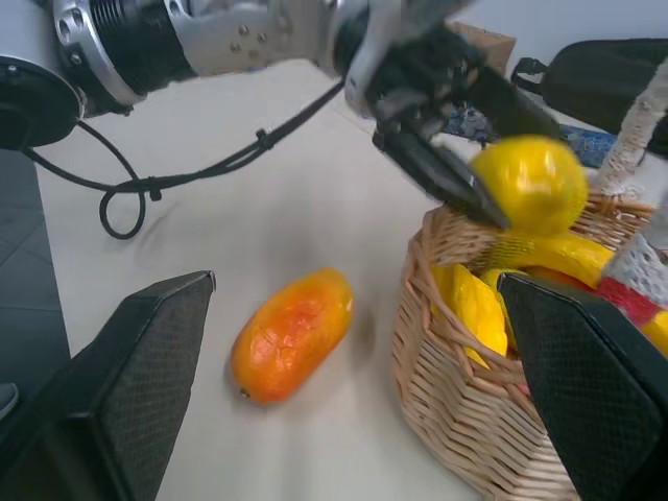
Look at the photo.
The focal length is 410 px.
Distance of point (148, 472) from the lens?
A. 0.033 m
B. 0.065 m
C. 0.046 m
B
If I'm looking through this camera, how far away is point (309, 473)?
A. 0.126 m
B. 0.237 m
C. 0.067 m
B
For this image, is point (367, 91) less than 0.38 m away from the camera?
A. No
B. Yes
B
If I'm looking through this camera, how far away is point (112, 93)?
A. 0.240 m
B. 0.491 m
A
How far apart, point to point, are point (367, 91) and point (341, 415)?
A. 0.129 m
B. 0.300 m
C. 0.084 m
D. 0.197 m
D
please estimate depth for point (243, 425)
A. 0.057 m
B. 0.256 m
C. 0.094 m
D. 0.155 m
B
Let me check the distance from point (112, 93) to point (243, 425).
A. 0.104 m
B. 0.024 m
C. 0.050 m
D. 0.217 m
D
Tell me how far it is between point (148, 472) and point (76, 90).
A. 0.135 m
B. 0.238 m
B
